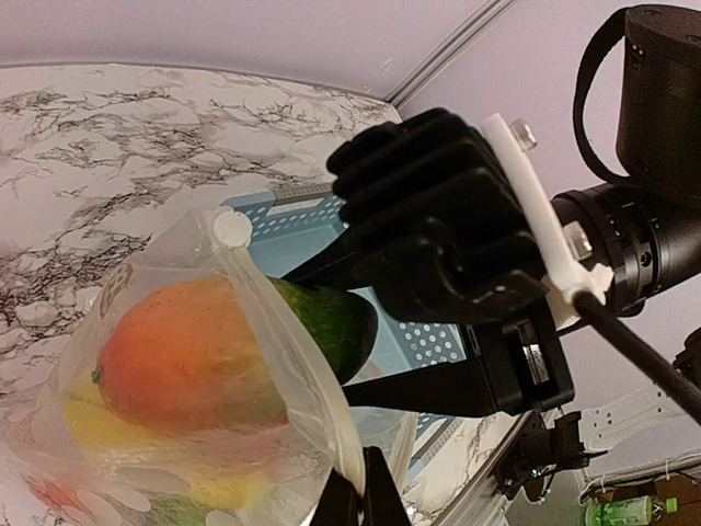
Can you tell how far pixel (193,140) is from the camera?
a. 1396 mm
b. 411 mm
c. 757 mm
b
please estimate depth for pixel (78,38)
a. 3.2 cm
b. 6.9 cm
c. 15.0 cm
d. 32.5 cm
d
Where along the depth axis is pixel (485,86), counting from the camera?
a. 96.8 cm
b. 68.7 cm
b
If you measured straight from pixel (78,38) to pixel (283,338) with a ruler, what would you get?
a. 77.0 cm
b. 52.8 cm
b
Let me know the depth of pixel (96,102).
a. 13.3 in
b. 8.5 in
a
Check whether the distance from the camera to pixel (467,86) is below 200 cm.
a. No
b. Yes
b
